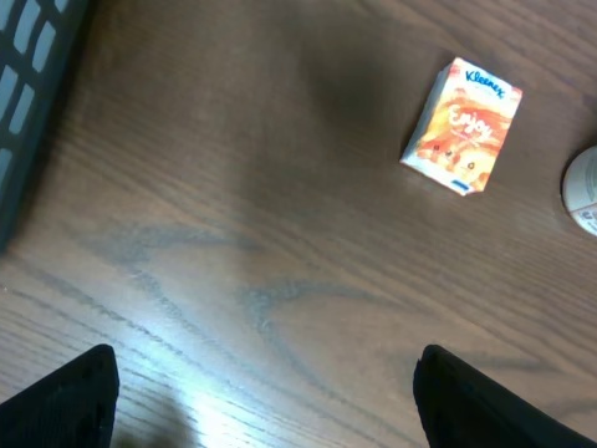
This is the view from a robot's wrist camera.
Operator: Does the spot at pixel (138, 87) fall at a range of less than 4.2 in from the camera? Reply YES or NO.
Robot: NO
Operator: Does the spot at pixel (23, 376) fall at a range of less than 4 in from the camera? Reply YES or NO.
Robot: NO
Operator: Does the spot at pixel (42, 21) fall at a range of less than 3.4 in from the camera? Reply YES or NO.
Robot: NO
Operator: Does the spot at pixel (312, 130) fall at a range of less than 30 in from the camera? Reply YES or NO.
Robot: YES
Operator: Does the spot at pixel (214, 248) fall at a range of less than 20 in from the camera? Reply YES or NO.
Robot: YES
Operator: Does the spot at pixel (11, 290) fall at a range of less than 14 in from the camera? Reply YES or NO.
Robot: YES
